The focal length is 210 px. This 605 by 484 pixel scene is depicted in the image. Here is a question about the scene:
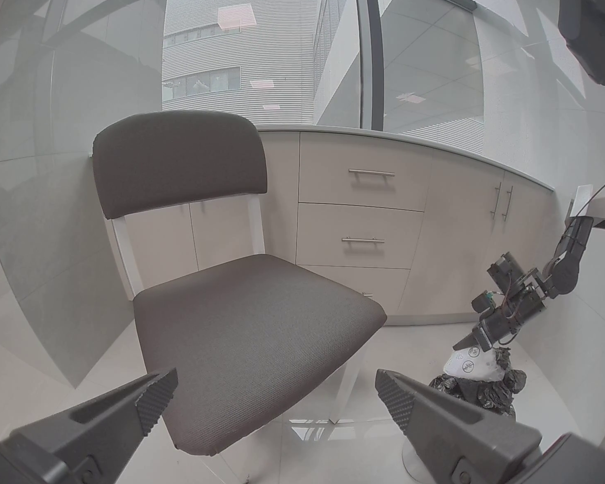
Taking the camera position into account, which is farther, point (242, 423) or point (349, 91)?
point (349, 91)

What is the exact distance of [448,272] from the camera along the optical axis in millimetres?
818

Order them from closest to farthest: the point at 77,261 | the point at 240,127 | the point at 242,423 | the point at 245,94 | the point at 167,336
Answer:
the point at 242,423 → the point at 167,336 → the point at 240,127 → the point at 77,261 → the point at 245,94

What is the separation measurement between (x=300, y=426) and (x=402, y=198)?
2.607ft

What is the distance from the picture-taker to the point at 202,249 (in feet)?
2.416

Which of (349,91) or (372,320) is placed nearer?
(372,320)

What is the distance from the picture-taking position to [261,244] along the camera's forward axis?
1.983 ft

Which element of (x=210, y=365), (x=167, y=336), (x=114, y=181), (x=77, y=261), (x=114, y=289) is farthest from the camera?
(x=114, y=289)

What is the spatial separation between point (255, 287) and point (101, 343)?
0.821 meters

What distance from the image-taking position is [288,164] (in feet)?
2.165

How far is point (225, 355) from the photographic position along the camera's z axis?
9.13 inches

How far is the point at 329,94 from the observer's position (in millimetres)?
1070

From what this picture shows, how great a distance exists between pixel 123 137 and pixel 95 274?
0.660 metres

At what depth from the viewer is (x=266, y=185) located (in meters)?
0.561

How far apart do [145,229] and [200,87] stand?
0.901 metres

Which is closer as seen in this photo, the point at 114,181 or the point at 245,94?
the point at 114,181

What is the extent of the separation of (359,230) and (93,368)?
3.841 feet

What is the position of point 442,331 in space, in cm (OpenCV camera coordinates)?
(71.9, 42.4, 93.2)

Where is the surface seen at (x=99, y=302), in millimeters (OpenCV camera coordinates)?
(-818, 225, 612)

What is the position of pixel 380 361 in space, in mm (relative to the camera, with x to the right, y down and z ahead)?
(326, 463, 759)

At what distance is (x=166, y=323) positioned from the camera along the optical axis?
0.908 ft

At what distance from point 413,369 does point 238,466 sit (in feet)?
2.324

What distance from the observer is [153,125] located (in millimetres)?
334
